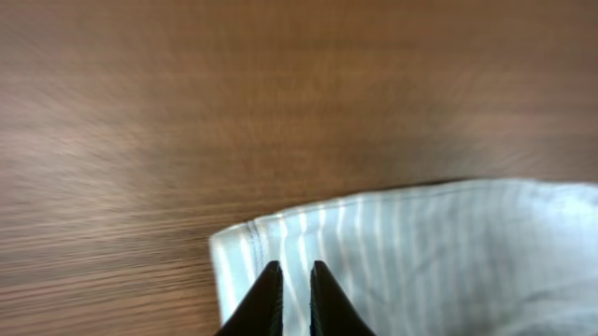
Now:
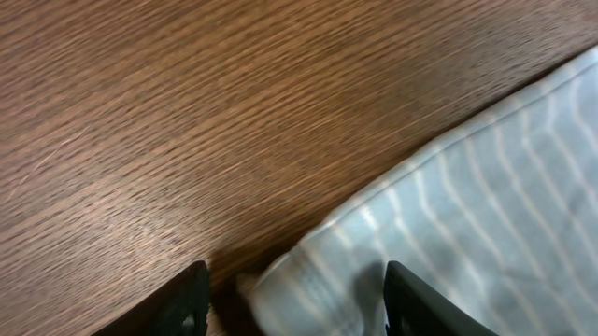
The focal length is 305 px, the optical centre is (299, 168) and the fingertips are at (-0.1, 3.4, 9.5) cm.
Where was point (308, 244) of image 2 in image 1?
[259, 222]
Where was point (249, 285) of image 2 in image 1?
[211, 233]
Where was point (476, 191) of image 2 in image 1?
[372, 235]
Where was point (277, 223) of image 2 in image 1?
[245, 203]
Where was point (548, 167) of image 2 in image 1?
[418, 238]
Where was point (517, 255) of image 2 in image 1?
[379, 282]
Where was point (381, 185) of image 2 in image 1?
[318, 206]
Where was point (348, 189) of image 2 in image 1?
[298, 200]
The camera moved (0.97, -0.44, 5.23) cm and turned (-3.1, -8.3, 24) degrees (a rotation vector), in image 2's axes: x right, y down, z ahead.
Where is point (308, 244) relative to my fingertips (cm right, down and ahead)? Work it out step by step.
Same point in image 1: (259, 222)
Lens distortion: small
Corrected for the turn = (259, 222) rotated by (3.1, 8.3, -24) degrees = (324, 208)
Parallax in y = 208 - 244 = -36 px
Pixels from centre = 208 - 168 = 40 px
Depth = (focal length * move down - pixels from centre * move ahead) / parallax = (305 * (-0.44) - 40 * 5.23) / (-36) = (-134.2 - 209.2) / (-36) = -343.4 / (-36) = 9.5 cm
Right of the camera = (x - centre x) * depth / focal length = (308 - 299) * 9.5 / 305 = 0.3 cm
Down from the camera = (y - centre y) * depth / focal length = (244 - 168) * 9.5 / 305 = 2.4 cm
Offset = (right, down, depth) - fingertips = (0.3, 2.4, 9.5) - (-0.1, 3.4, 9.5) = (0.4, -1.0, 0.0) cm
Would closing now pinch that exact spot? yes
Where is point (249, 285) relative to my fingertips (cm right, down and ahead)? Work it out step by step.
Same point in image 1: (211, 233)
Lens distortion: small
Corrected for the turn = (211, 233) rotated by (3.1, 8.3, -24) degrees = (286, 235)
Parallax in y = 235 - 285 = -50 px
Pixels from centre = 235 - 168 = 67 px
Depth = (focal length * move down - pixels from centre * move ahead) / parallax = (305 * (-0.44) - 67 * 5.23) / (-50) = (-134.2 - 350.41) / (-50) = -484.61 / (-50) = 9.7 cm
Right of the camera = (x - centre x) * depth / focal length = (249 - 299) * 9.7 / 305 = -1.6 cm
Down from the camera = (y - centre y) * depth / focal length = (285 - 168) * 9.7 / 305 = 3.7 cm
Offset = (right, down, depth) - fingertips = (-1.6, 3.7, 9.7) - (-0.1, 3.4, 9.5) = (-1.5, 0.3, 0.2) cm
Would closing now pinch that exact spot? yes
